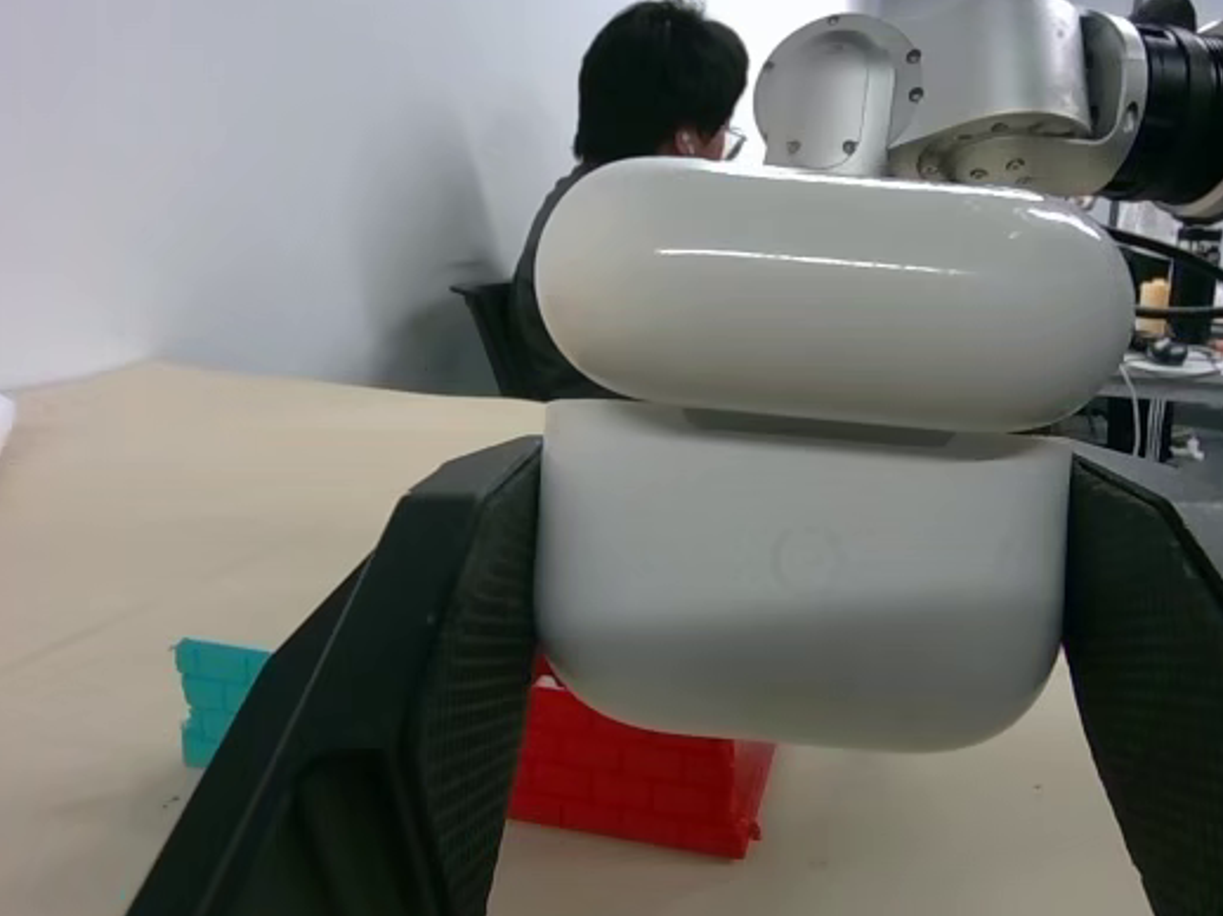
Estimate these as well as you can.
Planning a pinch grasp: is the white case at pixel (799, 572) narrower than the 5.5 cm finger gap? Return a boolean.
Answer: true
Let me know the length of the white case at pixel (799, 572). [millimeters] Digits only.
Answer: 49
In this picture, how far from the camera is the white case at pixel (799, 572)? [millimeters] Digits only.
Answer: 82
